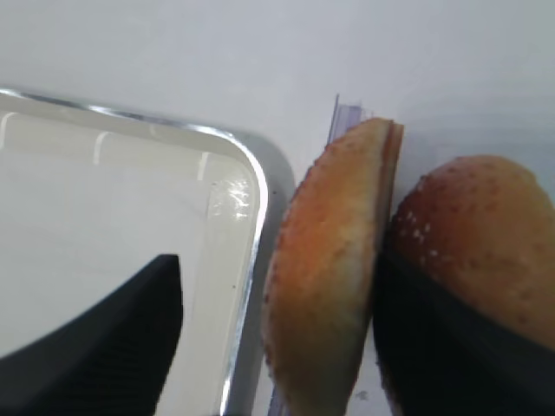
1. Is it more than 30 centimetres from the camera to the point at (506, 107)?
nope
2. What distance is the point at (402, 171) from the camera at (cm)? Digits only.
18.7
3. depth of the point at (32, 176)
Report lengths in cm. Digits only.
21.7
4. Depth comparison between the point at (281, 350) and the point at (80, 298): which is farther?
point at (80, 298)
5. Who's farther from the camera here, the point at (11, 225) or the point at (411, 25)?
point at (11, 225)
